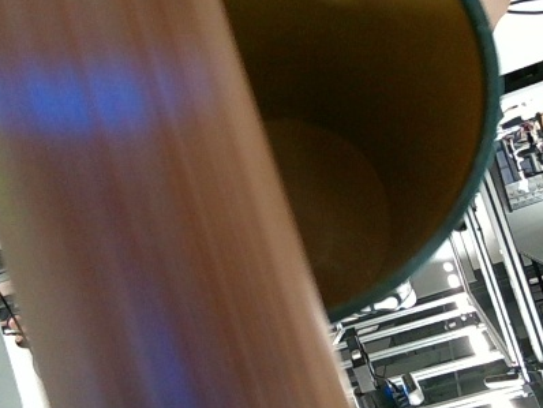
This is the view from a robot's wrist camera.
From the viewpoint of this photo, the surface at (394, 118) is 13.7 cm away.
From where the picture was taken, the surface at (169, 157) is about 6.7 cm away.
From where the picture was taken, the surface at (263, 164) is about 7.5 cm away.
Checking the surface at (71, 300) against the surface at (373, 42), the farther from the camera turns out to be the surface at (373, 42).
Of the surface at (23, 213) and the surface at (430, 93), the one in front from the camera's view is the surface at (23, 213).
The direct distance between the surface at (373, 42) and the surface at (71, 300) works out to 9.1 cm.
